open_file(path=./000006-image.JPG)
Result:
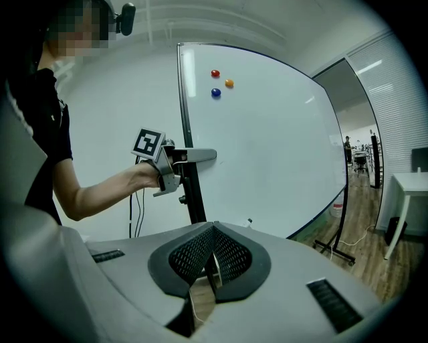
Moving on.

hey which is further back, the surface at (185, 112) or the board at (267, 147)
The board at (267, 147)

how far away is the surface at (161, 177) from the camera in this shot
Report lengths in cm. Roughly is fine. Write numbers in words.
Twenty-two centimetres

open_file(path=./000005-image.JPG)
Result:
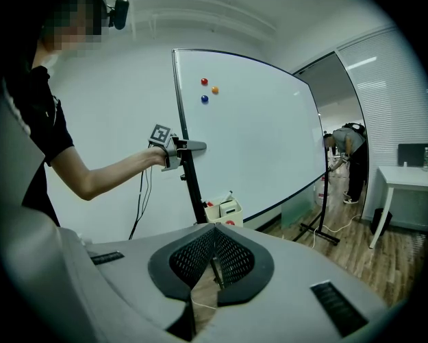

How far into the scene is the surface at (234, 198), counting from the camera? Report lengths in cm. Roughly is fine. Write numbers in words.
Thirty-nine centimetres

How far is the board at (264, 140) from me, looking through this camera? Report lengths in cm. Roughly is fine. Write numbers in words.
Forty-two centimetres

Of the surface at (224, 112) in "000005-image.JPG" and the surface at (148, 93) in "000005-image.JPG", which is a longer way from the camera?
The surface at (148, 93) in "000005-image.JPG"

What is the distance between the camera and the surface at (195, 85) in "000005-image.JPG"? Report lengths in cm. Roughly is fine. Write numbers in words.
Thirty-two centimetres

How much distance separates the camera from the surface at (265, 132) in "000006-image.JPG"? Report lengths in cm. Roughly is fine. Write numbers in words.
Thirty centimetres

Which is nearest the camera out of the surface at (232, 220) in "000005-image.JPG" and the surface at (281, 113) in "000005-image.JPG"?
The surface at (232, 220) in "000005-image.JPG"

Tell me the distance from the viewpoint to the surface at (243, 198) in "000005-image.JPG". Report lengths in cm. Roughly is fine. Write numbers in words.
Forty-one centimetres

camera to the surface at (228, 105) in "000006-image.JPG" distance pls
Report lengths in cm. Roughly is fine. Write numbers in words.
Twenty-eight centimetres

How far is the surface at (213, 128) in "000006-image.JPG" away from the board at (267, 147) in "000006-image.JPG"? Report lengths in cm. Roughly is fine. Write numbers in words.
Eighteen centimetres

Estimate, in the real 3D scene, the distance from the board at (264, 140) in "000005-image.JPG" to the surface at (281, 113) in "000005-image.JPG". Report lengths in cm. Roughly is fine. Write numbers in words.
Twenty-two centimetres

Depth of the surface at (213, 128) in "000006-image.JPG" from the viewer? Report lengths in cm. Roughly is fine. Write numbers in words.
Twenty-seven centimetres

